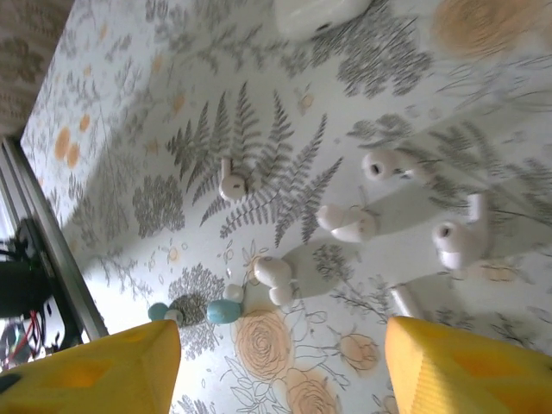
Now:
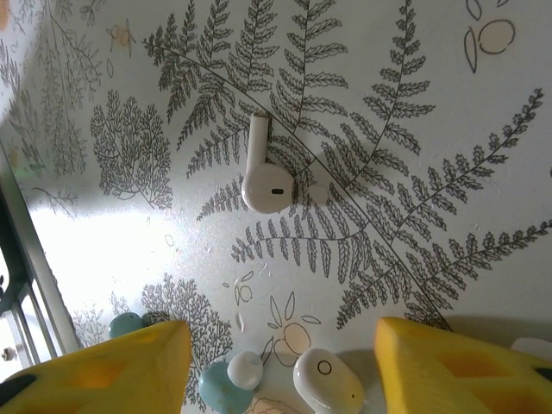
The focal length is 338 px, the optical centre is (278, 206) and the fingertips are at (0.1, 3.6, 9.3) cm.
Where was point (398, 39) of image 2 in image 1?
[276, 111]
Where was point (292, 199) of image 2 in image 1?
[245, 191]
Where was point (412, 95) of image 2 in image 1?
[285, 130]
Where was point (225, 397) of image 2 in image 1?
[222, 309]
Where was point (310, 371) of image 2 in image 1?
[261, 261]
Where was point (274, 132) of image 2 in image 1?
[234, 165]
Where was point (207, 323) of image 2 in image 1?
[210, 286]
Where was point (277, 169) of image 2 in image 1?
[235, 177]
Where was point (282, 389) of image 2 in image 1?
[255, 300]
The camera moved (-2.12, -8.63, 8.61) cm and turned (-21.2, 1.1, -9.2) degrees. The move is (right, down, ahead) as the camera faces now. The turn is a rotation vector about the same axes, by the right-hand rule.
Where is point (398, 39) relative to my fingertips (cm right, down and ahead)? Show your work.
In image 1: (276, 111)
Lens distortion: small
With the camera's turn undone = (276, 111) rotated by (21.2, -1.1, 9.2) degrees = (298, -47)
Disparity in x = 298 - 398 = -100 px
Pixels from centre = 298 - 278 = 20 px
Depth = (focal length · move right - pixels from centre · move ahead) / disparity = (338 · (-2.12) - 20 · 8.61) / (-100) = (-716.56 - 172.2) / (-100) = -888.76 / (-100) = 8.9 cm
Right of the camera = (x - centre x) · depth / focal length = (398 - 278) · 8.9 / 338 = 3.2 cm
Down from the camera = (y - centre y) · depth / focal length = (39 - 206) · 8.9 / 338 = -4.4 cm
Offset = (right, down, depth) - fingertips = (3.2, -4.4, 8.9) - (0.1, 3.6, 9.3) = (3.1, -8.0, -0.4) cm
Between the fingers? no
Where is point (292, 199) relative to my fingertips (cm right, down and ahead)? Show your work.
In image 1: (245, 191)
Lens distortion: small
With the camera's turn undone = (245, 191) rotated by (21.2, -1.1, 9.2) degrees = (249, 51)
Disparity in y = 51 - 199 = -148 px
Pixels from centre = 51 - 206 = -155 px
Depth = (focal length · move down - pixels from centre · move ahead) / disparity = (338 · (-8.63) - (-155) · 8.61) / (-148) = (-2916.94 - (-1334.55)) / (-148) = -1582.39 / (-148) = 10.7 cm
Right of the camera = (x - centre x) · depth / focal length = (292 - 278) · 10.7 / 338 = 0.4 cm
Down from the camera = (y - centre y) · depth / focal length = (199 - 206) · 10.7 / 338 = -0.2 cm
Offset = (right, down, depth) - fingertips = (0.4, -0.2, 10.7) - (0.1, 3.6, 9.3) = (0.3, -3.8, 1.4) cm
Between the fingers? no
